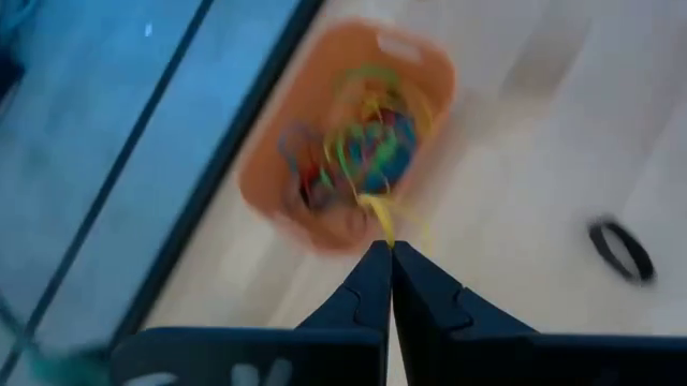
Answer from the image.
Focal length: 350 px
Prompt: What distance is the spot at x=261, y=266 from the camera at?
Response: 39.3 cm

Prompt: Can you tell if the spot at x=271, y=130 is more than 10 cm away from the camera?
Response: yes

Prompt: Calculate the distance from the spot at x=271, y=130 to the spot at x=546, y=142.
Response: 26.3 cm

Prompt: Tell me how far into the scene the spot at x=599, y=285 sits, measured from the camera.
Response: 29.2 cm

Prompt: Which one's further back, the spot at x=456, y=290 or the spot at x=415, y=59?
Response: the spot at x=415, y=59

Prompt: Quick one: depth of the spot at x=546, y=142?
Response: 32.5 cm

